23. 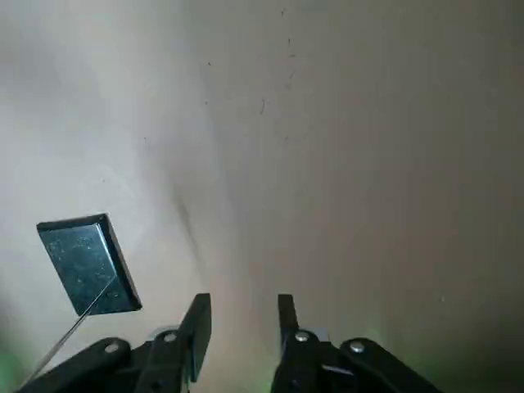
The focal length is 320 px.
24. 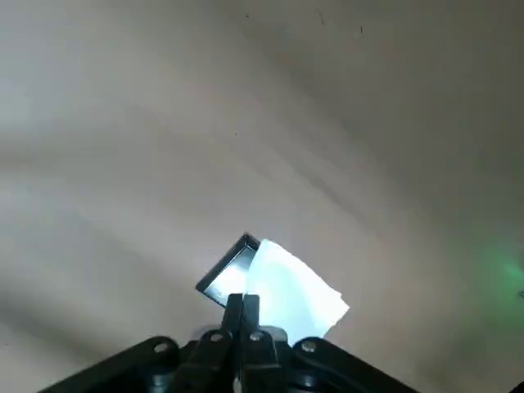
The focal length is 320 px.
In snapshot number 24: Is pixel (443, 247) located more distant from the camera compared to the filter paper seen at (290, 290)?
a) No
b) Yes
b
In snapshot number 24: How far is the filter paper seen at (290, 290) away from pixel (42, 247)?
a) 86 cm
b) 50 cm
b
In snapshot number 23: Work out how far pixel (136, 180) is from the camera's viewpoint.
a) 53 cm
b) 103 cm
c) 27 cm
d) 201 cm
a
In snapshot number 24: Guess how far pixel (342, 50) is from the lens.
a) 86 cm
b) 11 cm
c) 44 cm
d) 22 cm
c
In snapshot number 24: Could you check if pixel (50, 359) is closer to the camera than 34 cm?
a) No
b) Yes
a
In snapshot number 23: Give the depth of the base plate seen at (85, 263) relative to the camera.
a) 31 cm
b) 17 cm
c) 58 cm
c
